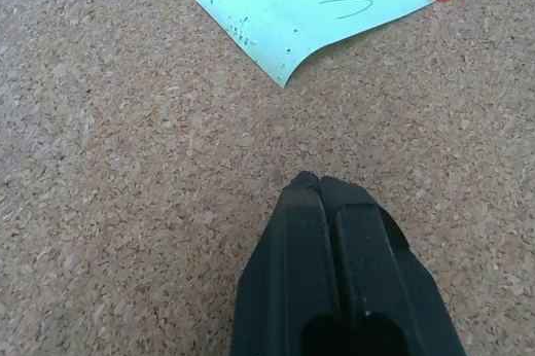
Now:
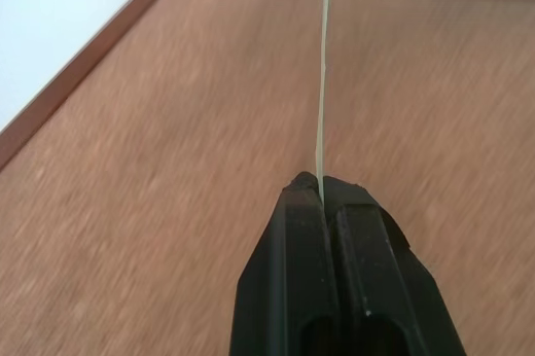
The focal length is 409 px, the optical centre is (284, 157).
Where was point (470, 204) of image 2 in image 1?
[476, 1]
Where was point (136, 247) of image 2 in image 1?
[122, 21]
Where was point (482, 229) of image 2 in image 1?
[485, 21]
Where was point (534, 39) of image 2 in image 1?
out of view
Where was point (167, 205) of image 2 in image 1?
out of view
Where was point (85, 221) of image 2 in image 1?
out of view
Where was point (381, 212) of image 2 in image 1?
on the gripper
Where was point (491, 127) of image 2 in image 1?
out of view
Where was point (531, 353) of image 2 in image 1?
[524, 117]
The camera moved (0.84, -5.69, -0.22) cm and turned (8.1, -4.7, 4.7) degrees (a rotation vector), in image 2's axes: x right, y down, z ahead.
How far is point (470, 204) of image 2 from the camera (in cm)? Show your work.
In image 1: (476, 1)
Lens distortion: small
Corrected for the turn = (476, 1) rotated by (-8.1, 4.7, -4.7) degrees = (497, 43)
Parallax in y = 43 - 204 = -161 px
Pixels from centre = 43 - 157 = -114 px
Depth = (focal length * move down - pixels from centre * move ahead) / parallax = (409 * (-5.69) - (-114) * (-0.22)) / (-161) = (-2327.21 - 25.08) / (-161) = -2352.29 / (-161) = 14.6 cm
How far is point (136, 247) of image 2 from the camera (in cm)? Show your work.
In image 1: (122, 21)
Lens distortion: small
Corrected for the turn = (122, 21) rotated by (-8.1, 4.7, -4.7) degrees = (157, 97)
Parallax in y = 97 - 247 = -150 px
Pixels from centre = 97 - 157 = -60 px
Depth = (focal length * move down - pixels from centre * move ahead) / parallax = (409 * (-5.69) - (-60) * (-0.22)) / (-150) = (-2327.21 - 13.2) / (-150) = -2340.41 / (-150) = 15.6 cm
